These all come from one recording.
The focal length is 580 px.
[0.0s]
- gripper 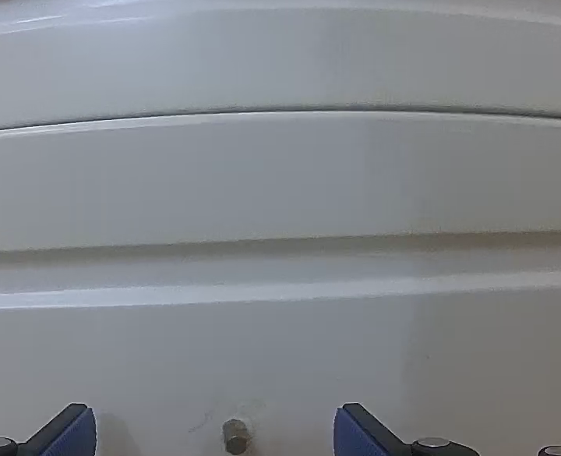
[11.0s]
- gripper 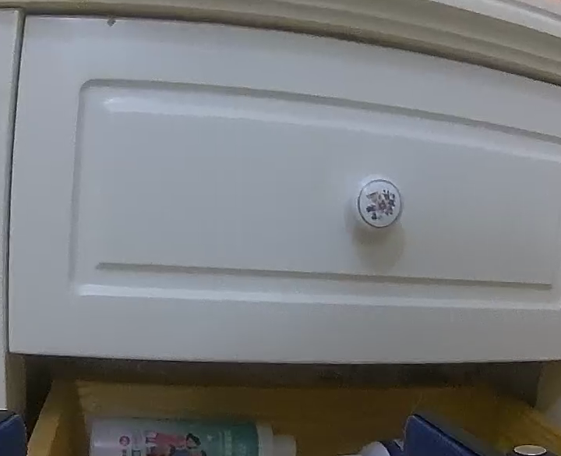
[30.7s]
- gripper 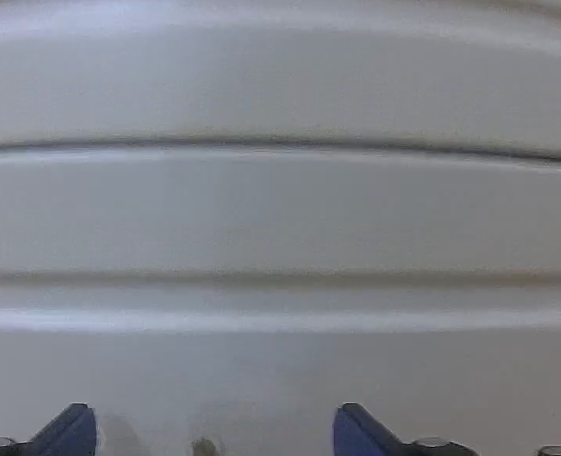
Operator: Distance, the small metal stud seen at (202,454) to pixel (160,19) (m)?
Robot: About 0.139 m.
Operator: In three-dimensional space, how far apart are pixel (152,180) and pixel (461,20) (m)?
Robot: Looks like 0.113 m.
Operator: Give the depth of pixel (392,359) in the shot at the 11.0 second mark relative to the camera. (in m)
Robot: I'd estimate 0.340 m.
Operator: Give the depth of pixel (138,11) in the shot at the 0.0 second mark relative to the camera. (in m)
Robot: Somewhere near 0.205 m.
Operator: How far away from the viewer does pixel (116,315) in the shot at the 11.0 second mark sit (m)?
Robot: It's 0.301 m away.
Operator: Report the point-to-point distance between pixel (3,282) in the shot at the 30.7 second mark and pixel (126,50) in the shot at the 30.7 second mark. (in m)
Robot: 0.082 m or so.
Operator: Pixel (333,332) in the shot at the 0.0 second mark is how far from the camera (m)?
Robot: That's 0.213 m.
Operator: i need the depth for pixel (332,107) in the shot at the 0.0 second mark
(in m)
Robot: The camera is 0.213 m from pixel (332,107) in the shot at the 0.0 second mark.
